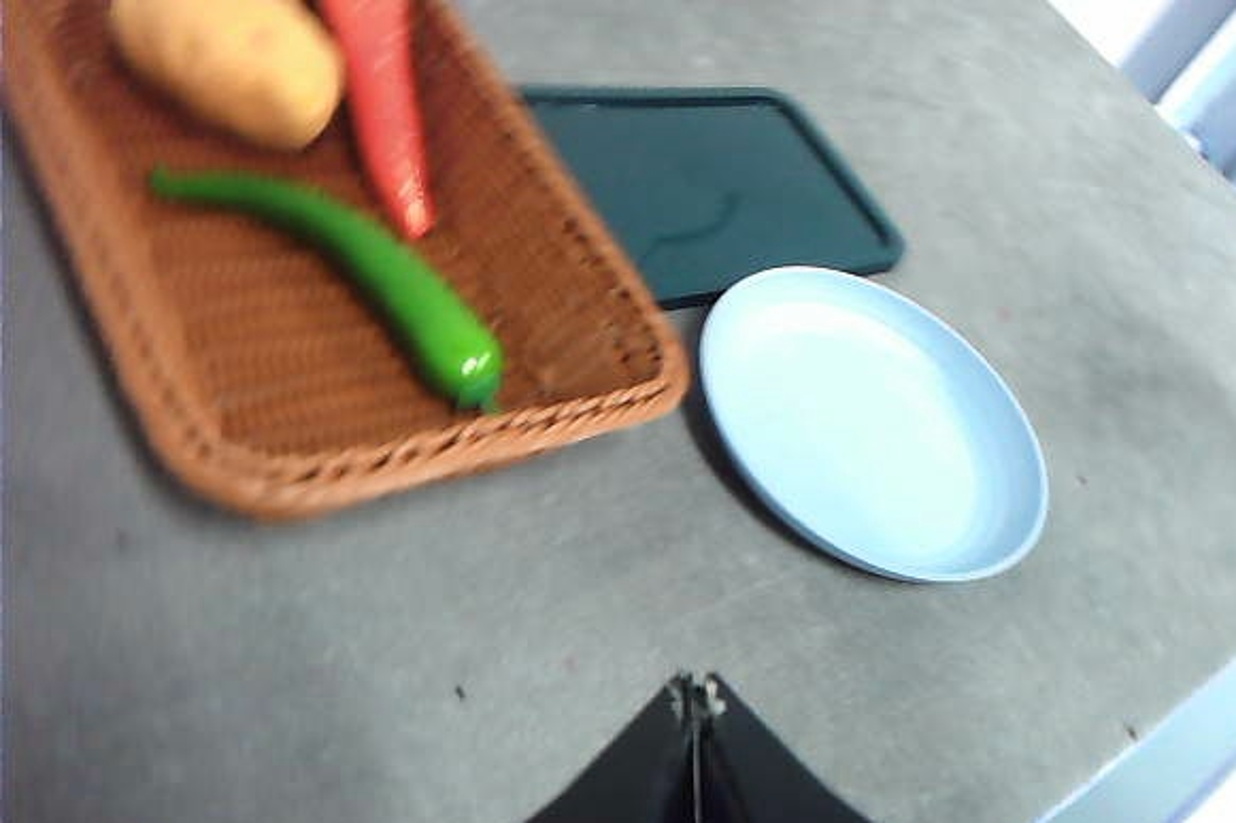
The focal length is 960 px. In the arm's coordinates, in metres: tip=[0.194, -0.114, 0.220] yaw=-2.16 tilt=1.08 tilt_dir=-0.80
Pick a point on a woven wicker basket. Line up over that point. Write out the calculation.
Woven wicker basket: at (322, 320)
Going straight down, the gripper lands: below the image
Error right in the image: about -0.092 m
Error up in the image: about 0.254 m
Image right, in the arm's axes = (cos(yaw), sin(yaw)) = (cos(-2.16), sin(-2.16)) = (-0.556, -0.831)
Image up, in the arm's axes = (-sin(yaw), cos(yaw)) = (0.831, -0.556)
Move = error right * image right + error up * image up = -0.092 * (-0.556, -0.831) + 0.254 * (0.831, -0.556) = (0.262, -0.065) m
New position = tip + move = (0.194, -0.114) + (0.262, -0.065) = (0.456, -0.179) m
Distance to move = sqrt(0.262^2 + (-0.065)^2) = 0.270 m
Lined up already (within 0.02 m)? 0.270 >= 0.02, so no
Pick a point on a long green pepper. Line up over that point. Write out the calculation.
Long green pepper: at (352, 264)
Going straight down, the gripper lands: below the image
Error right in the image: about -0.085 m
Error up in the image: about 0.269 m
Image right, in the arm's axes = (cos(yaw), sin(yaw)) = (cos(-2.16), sin(-2.16)) = (-0.556, -0.831)
Image up, in the arm's axes = (-sin(yaw), cos(yaw)) = (0.831, -0.556)
Move = error right * image right + error up * image up = -0.085 * (-0.556, -0.831) + 0.269 * (0.831, -0.556) = (0.271, -0.079) m
New position = tip + move = (0.194, -0.114) + (0.271, -0.079) = (0.465, -0.193) m
Distance to move = sqrt(0.271^2 + (-0.079)^2) = 0.282 m
Lined up already (within 0.02 m)? 0.282 >= 0.02, so no
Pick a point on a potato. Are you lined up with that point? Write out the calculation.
Potato: at (230, 64)
Going straight down, the gripper lands: below the image
Error right in the image: about -0.146 m
Error up in the image: about 0.323 m
Image right, in the arm's axes = (cos(yaw), sin(yaw)) = (cos(-2.16), sin(-2.16)) = (-0.556, -0.831)
Image up, in the arm's axes = (-sin(yaw), cos(yaw)) = (0.831, -0.556)
Move = error right * image right + error up * image up = -0.146 * (-0.556, -0.831) + 0.323 * (0.831, -0.556) = (0.350, -0.058) m
New position = tip + move = (0.194, -0.114) + (0.350, -0.058) = (0.544, -0.172) m
Distance to move = sqrt(0.350^2 + (-0.058)^2) = 0.355 m
Lined up (within 0.02 m)? 0.355 >= 0.02, so no
